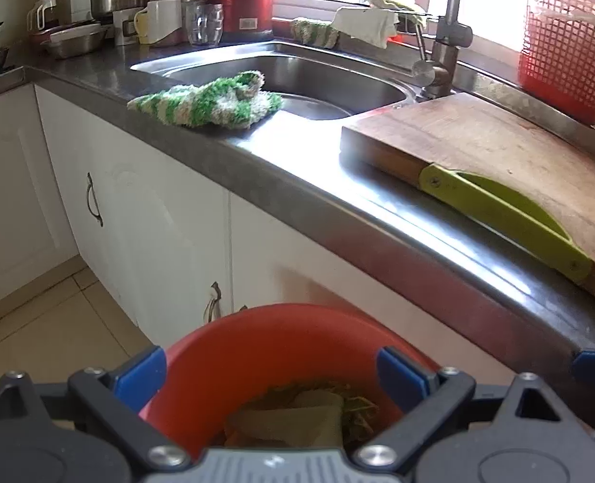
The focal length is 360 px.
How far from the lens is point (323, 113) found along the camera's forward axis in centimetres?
62.4

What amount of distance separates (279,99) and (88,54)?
1.916ft

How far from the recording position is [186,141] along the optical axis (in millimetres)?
280

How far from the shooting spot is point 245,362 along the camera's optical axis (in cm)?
26.8

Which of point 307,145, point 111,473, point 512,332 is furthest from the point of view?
point 307,145

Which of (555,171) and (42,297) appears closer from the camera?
(555,171)

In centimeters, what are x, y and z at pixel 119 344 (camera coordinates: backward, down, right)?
(-88.2, 28.2, -49.2)

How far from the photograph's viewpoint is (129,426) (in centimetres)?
6.3

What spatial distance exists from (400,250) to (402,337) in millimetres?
86

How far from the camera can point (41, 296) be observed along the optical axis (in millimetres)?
966

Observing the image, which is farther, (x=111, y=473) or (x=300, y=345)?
(x=300, y=345)

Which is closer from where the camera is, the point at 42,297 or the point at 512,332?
the point at 512,332

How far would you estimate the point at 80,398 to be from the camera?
0.070 metres

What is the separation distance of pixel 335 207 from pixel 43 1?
1231mm

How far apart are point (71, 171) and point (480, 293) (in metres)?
0.799

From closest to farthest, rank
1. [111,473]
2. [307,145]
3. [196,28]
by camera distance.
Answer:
[111,473] → [307,145] → [196,28]

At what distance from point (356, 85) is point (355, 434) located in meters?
0.572

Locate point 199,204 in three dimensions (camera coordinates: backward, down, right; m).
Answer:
(-0.359, -0.038, -0.100)

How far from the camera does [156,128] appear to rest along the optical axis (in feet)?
0.995

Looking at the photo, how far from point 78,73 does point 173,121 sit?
0.372 metres

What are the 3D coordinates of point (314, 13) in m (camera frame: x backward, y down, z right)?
(-0.806, -0.597, 0.054)

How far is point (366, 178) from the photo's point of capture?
0.237 metres

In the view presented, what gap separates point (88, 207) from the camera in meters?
0.688
